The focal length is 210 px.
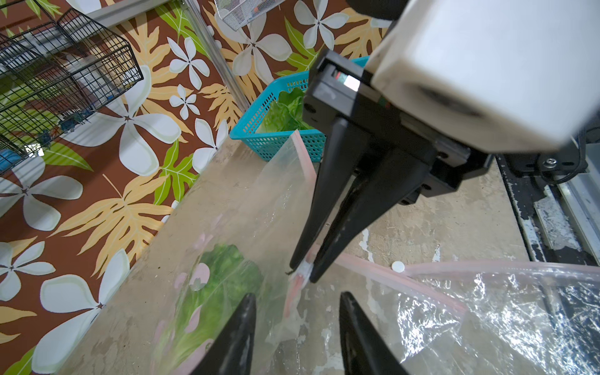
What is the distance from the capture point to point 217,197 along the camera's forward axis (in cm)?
54.7

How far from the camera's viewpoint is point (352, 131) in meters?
0.104

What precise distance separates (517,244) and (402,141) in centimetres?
27.9

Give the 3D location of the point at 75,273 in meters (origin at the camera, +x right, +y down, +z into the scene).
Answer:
(-0.470, 0.175, 0.442)

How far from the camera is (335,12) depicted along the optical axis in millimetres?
562

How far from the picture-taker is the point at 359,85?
0.353 feet

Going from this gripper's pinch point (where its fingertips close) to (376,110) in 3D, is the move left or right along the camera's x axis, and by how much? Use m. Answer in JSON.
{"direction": "right", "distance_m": 0.038}

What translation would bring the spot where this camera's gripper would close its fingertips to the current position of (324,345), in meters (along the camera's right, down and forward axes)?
(0.032, 0.138, 0.168)

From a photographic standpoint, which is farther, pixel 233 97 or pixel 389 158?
pixel 233 97

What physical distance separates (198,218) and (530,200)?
2.005ft

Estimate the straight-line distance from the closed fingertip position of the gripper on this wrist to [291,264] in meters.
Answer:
0.025

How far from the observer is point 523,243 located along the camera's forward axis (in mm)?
254

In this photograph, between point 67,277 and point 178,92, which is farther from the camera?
point 178,92

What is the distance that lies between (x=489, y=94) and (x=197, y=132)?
2.532ft

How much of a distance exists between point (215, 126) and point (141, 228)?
0.388m

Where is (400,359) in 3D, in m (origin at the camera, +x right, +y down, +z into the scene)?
(0.111, 0.179, 0.230)

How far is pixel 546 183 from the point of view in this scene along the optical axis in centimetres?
28.5

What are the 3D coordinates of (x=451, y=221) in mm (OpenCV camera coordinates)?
(218, 48, 300)

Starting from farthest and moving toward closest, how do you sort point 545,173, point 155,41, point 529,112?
1. point 155,41
2. point 545,173
3. point 529,112

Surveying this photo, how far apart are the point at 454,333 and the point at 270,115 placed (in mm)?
434

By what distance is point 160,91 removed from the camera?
0.597 meters

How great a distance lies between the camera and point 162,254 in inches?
19.09

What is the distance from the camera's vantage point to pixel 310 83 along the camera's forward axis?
11.2cm

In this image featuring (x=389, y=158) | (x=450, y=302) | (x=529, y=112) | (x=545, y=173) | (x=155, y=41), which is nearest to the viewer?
(x=529, y=112)

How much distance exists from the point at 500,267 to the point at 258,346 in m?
0.285

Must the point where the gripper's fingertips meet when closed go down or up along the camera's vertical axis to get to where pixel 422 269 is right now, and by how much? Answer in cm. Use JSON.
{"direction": "down", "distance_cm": 5.3}

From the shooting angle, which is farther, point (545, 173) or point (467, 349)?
point (545, 173)
